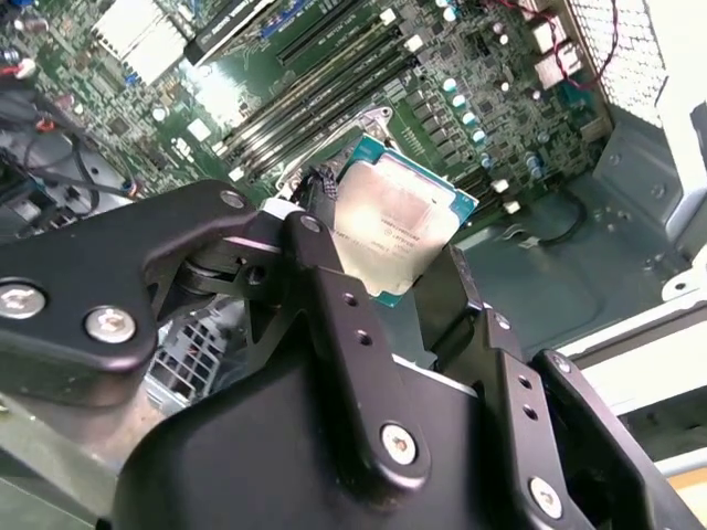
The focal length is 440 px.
At which pixel can you see the cpu, and how far away, in m?
(401,226), 0.150 meters
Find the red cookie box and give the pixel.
No red cookie box in this image.
